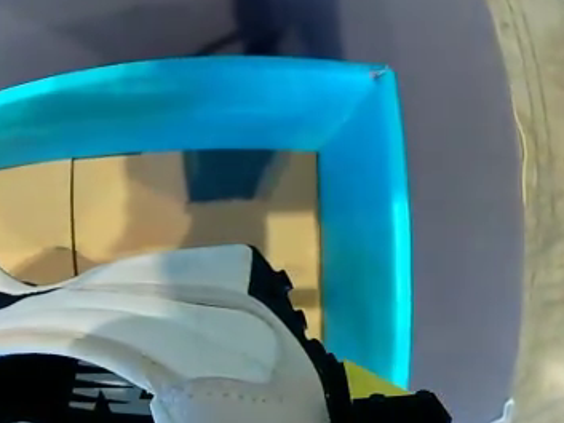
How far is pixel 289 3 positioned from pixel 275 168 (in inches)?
6.66

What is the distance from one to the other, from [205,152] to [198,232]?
0.209 ft

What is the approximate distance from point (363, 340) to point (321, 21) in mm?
281

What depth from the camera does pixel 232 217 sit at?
0.27 m

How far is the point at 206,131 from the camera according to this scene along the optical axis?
0.22m

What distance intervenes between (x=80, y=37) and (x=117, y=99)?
0.20m

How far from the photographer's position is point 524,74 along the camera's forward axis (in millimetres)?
1200

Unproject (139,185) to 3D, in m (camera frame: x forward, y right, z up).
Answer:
(0.258, -0.116, 0.022)

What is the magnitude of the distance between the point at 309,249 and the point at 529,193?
138.1cm

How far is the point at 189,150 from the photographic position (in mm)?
263

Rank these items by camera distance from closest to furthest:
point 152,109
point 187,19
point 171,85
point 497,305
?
1. point 171,85
2. point 152,109
3. point 187,19
4. point 497,305

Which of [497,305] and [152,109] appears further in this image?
[497,305]

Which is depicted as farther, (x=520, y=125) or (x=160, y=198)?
(x=520, y=125)

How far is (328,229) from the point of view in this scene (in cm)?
25.1

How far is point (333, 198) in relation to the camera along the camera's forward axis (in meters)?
0.23

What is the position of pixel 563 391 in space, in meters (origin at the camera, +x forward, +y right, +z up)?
(1.203, 1.572, -1.010)

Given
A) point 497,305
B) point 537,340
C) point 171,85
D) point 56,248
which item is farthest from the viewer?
point 537,340

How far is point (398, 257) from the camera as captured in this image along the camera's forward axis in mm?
139

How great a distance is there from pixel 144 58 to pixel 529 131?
1.54 m

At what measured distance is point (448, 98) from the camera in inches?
11.80

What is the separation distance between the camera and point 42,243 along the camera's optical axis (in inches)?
9.61

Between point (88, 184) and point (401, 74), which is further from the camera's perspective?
point (401, 74)

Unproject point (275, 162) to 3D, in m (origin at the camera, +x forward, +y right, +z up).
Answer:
(0.271, -0.005, 0.040)
